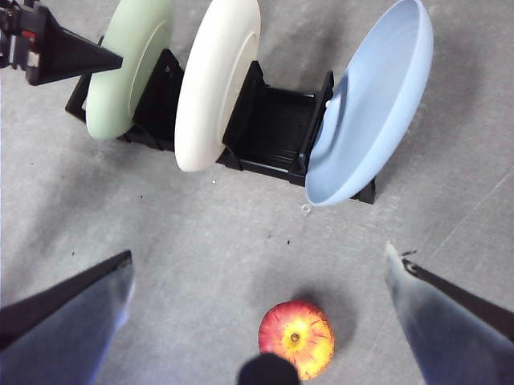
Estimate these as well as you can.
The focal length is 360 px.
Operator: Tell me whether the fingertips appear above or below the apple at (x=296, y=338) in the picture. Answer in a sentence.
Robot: The fingertips appear above the apple at (x=296, y=338) in the picture.
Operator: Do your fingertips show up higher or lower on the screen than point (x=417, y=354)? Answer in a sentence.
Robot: In the image, the fingertips appear higher than point (x=417, y=354).
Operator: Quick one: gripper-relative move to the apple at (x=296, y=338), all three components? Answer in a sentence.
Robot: The move is 1.2 inches right, 6.6 inches down and 5.5 inches forward.
